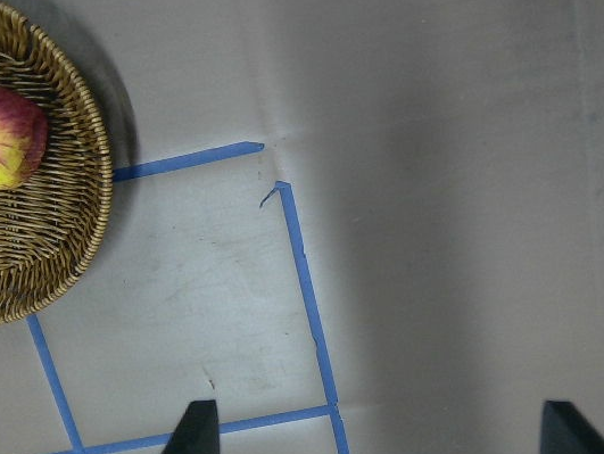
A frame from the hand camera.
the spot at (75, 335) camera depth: 465 millimeters
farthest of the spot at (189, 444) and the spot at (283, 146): The spot at (283, 146)
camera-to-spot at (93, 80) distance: 418 millimeters
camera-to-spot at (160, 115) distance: 420 millimeters
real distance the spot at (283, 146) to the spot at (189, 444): 319 millimeters
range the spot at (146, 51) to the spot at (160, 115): 48 millimeters
